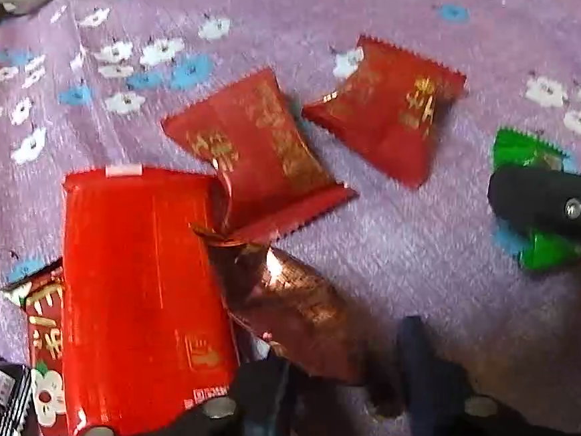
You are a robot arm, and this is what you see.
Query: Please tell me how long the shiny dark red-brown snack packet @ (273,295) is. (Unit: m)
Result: About 0.053 metres
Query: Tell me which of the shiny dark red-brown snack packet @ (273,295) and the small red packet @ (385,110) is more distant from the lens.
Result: The small red packet
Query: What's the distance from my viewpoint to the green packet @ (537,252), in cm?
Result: About 11.7 centimetres
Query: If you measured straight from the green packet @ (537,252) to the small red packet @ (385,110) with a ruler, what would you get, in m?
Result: About 0.074 metres
